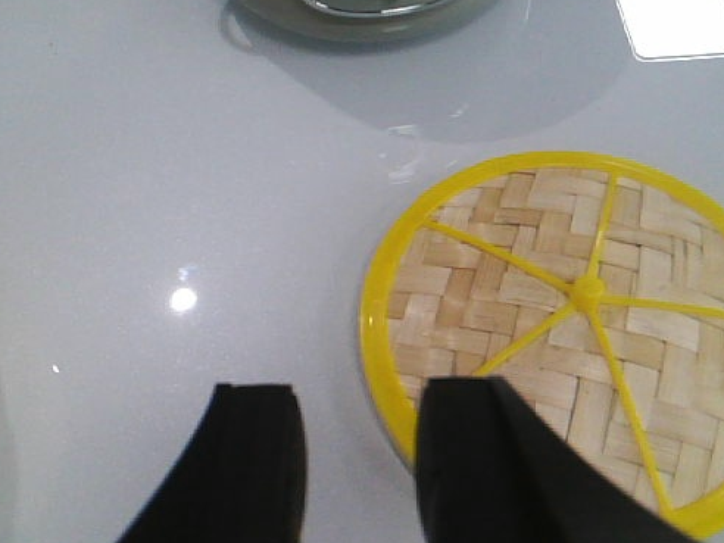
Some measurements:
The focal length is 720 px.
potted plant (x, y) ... not in frame
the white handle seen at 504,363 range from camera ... no white handle visible
nearest to cam (the spot at 512,105|the flat woven lid seen at 587,330) ... the flat woven lid seen at 587,330
